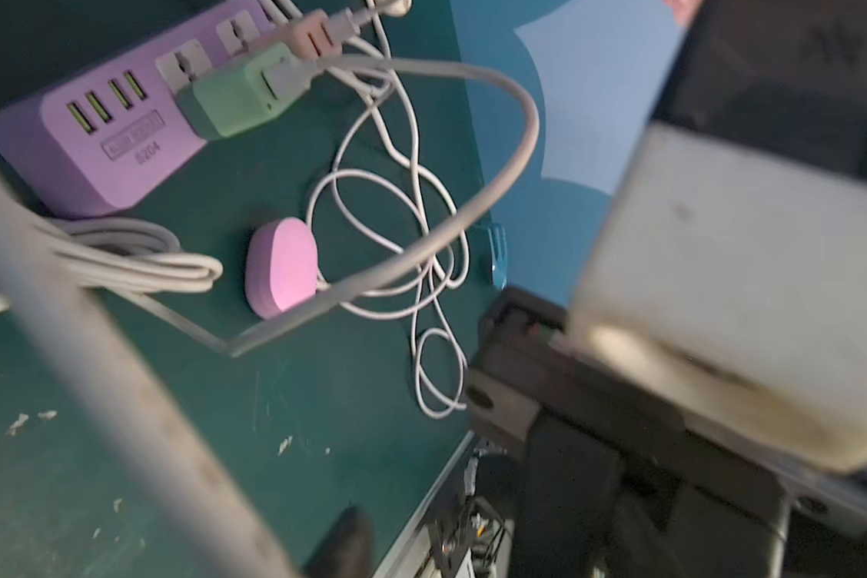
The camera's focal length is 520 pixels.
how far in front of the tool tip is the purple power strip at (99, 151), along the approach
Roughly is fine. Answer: Approx. 5 inches.
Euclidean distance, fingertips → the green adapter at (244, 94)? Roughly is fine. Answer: Approx. 8 inches.
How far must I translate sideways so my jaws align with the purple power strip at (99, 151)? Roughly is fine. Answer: Left 6 inches.
